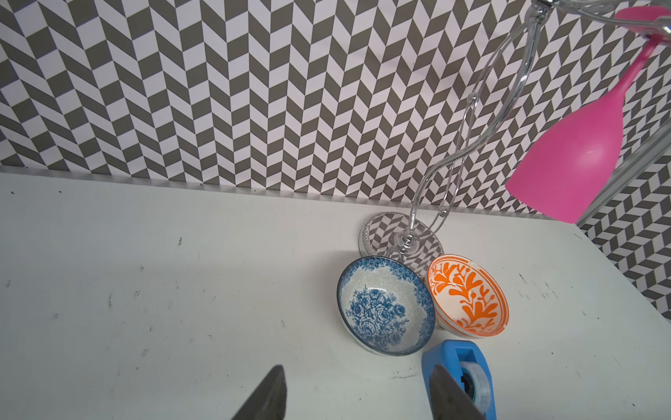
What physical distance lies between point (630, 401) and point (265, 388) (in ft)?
1.799

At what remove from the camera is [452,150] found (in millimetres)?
494

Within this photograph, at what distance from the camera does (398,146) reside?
471 millimetres

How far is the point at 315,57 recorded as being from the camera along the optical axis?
0.367 metres

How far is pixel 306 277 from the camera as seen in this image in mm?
361

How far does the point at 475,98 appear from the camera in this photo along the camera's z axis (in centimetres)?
43.2

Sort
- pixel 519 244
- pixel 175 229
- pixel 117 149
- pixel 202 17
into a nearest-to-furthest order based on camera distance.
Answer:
1. pixel 202 17
2. pixel 175 229
3. pixel 117 149
4. pixel 519 244

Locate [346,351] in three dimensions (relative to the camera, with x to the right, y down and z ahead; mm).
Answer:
(14, 158, 300)

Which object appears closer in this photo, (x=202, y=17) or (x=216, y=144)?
(x=202, y=17)

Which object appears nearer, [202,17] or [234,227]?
[202,17]

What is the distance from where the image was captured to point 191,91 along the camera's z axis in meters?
0.372

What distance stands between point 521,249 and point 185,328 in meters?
0.595

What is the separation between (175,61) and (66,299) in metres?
0.281

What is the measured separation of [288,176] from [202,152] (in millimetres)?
138

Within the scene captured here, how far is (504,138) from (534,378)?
0.381m

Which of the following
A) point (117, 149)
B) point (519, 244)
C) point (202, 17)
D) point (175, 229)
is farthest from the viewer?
point (519, 244)

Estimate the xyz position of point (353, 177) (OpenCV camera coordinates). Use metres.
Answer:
(0.037, -0.055, 0.497)

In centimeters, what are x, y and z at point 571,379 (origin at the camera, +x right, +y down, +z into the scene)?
(33.3, 22.2, 33.6)

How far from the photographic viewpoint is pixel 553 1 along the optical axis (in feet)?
0.702

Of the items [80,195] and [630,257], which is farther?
[630,257]

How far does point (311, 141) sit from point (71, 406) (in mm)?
389

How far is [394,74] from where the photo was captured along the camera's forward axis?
0.396 metres

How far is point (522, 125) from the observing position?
477 mm
